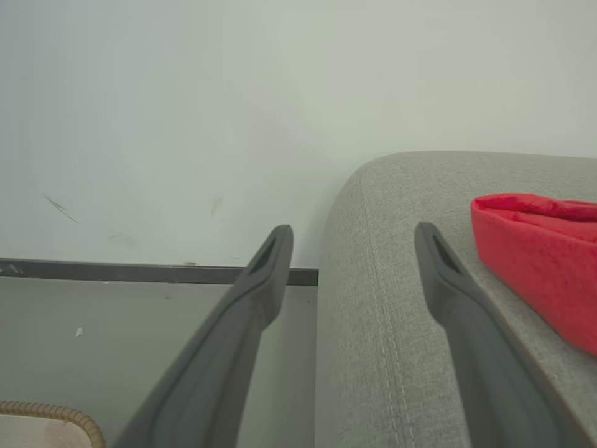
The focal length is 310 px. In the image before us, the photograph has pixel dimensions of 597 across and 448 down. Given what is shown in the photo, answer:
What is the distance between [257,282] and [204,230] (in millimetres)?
472

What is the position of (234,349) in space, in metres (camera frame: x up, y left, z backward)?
(-0.027, 0.013, -0.068)

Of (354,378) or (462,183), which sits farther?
(462,183)

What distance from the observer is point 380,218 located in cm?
24.7

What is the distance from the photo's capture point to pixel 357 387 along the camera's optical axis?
17.7 centimetres

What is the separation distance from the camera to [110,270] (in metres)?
0.61

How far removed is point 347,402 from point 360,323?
47 millimetres

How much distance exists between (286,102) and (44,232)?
1.573 ft

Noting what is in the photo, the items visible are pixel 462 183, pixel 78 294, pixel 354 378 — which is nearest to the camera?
pixel 354 378

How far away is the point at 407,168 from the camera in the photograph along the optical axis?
0.30 m

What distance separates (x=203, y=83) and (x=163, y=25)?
6.7 centimetres

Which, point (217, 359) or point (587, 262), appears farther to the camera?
point (587, 262)

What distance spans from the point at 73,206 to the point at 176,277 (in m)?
0.20

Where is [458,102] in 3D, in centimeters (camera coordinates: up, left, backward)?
(15.1, -19.9, -35.7)

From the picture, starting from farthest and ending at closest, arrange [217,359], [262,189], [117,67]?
[262,189] → [117,67] → [217,359]

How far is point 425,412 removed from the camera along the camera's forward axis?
0.14 metres

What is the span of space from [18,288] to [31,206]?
0.621 feet

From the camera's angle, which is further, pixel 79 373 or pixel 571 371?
pixel 79 373

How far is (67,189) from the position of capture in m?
0.50

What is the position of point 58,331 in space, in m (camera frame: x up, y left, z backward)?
(-0.175, 0.389, -0.539)

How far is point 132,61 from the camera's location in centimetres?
37.4

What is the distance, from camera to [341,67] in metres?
0.35

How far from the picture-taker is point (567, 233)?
13.0 cm
